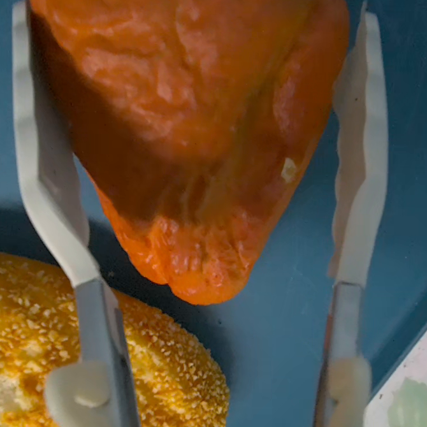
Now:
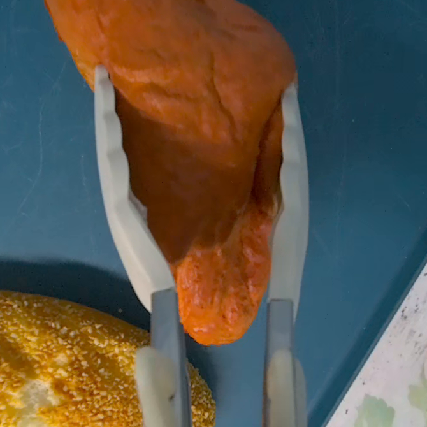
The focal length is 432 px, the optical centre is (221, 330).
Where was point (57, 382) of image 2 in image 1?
[27, 379]
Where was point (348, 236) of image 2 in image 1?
[411, 186]
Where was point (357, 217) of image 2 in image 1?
[426, 160]
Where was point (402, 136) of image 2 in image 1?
out of view
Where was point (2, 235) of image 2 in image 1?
out of view
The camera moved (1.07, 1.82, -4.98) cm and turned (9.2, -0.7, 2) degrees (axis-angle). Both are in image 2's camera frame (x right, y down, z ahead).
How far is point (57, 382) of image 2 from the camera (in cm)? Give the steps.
Same point in image 1: (27, 379)
Lens distortion: small
Corrected for the turn = (27, 379) rotated by (-9.2, 0.7, -2) degrees = (30, 458)
Shift in y = 458 − 382 = 76 px
Pixels from centre = 458 − 330 = 128 px
Depth = (focal length × move down − pixels from centre × move ahead) / shift = (432 × 1.82 − 128 × (-4.98)) / 76 = (786.24 − (-637.44)) / 76 = 1423.68 / 76 = 18.7 cm
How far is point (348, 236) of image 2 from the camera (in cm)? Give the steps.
Same point in image 1: (411, 186)
Lens distortion: small, but non-square pixels can throw off triangulation
Estimated depth ≈ 23.7 cm
